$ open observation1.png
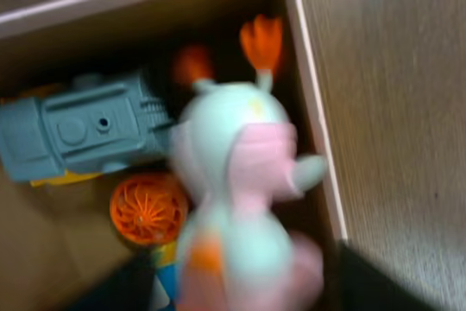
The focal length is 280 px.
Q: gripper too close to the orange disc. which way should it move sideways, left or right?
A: right
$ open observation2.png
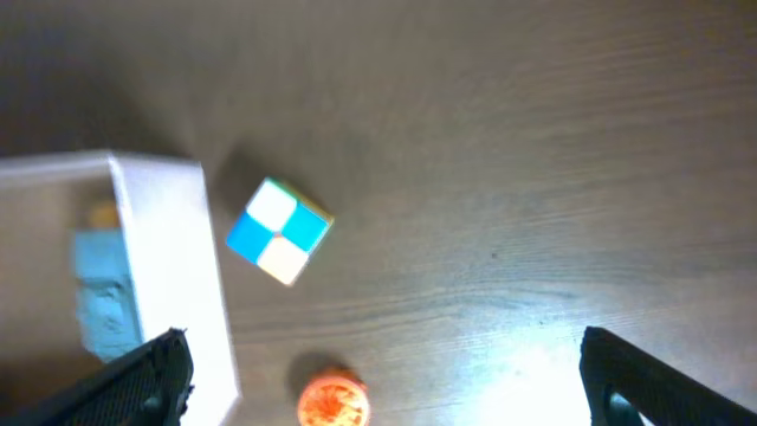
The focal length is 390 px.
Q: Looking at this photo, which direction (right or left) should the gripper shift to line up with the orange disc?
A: left
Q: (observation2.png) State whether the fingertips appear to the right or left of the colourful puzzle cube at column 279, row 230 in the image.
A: right
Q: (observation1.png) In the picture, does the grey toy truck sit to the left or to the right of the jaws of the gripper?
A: left
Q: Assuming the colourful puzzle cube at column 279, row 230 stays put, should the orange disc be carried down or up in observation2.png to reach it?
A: up
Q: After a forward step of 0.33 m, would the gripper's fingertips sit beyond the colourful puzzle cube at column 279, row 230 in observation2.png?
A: yes
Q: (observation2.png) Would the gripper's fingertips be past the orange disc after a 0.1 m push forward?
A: no
